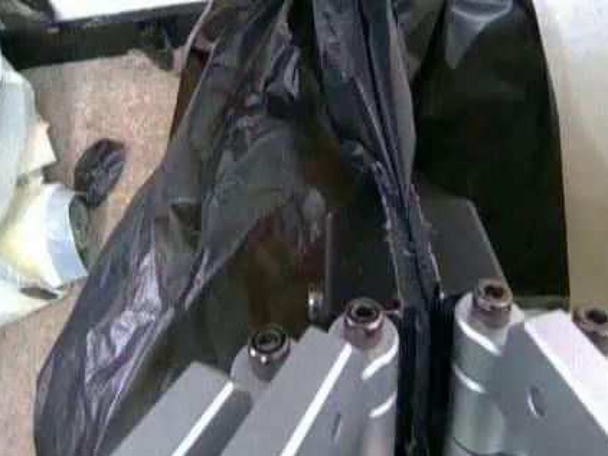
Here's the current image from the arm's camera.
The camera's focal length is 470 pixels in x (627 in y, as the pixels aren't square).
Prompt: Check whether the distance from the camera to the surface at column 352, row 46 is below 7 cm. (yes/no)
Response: no

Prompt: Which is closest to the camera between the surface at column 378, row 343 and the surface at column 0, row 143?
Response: the surface at column 378, row 343

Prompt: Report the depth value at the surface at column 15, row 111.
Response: 52.2 cm

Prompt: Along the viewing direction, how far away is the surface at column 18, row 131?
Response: 52.3 cm

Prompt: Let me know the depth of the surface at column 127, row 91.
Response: 58.1 cm

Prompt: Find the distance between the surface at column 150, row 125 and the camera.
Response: 56.0 cm

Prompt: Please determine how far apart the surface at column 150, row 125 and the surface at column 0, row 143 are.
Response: 14.8 cm

